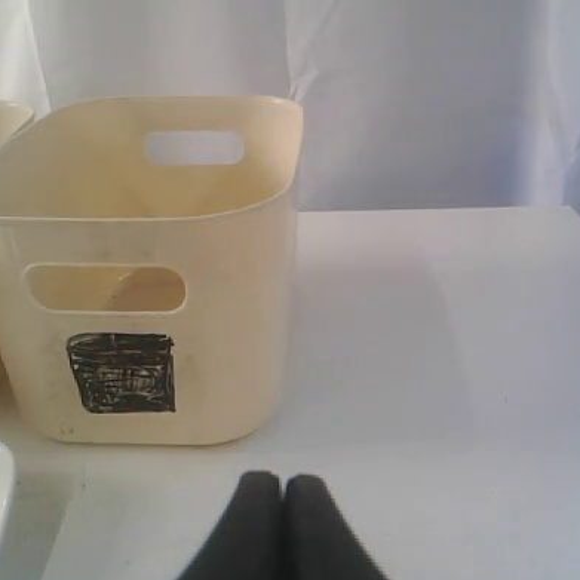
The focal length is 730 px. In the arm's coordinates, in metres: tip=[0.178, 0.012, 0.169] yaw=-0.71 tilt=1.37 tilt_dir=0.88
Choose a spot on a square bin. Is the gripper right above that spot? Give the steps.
Square bin: at (226, 297)
Going straight down, the gripper lands: below the image
Error right in the image ≈ -0.027 m
Error up in the image ≈ 0.199 m
Image right, in the arm's axes = (cos(yaw), sin(yaw)) = (cos(-0.71), sin(-0.71)) = (0.758, -0.652)
Image up, in the arm's axes = (-sin(yaw), cos(yaw)) = (0.652, 0.758)
Move = error right × image right + error up × image up = -0.027 × (0.758, -0.652) + 0.199 × (0.652, 0.758) = (0.109, 0.168) m
Target = tip + move = (0.178, 0.012) + (0.109, 0.168) = (0.287, 0.180) m
Distance to move = √(0.109² + 0.168²) = 0.200 m
Lined up (within 0.02 m)? 0.200 ≥ 0.02, so no
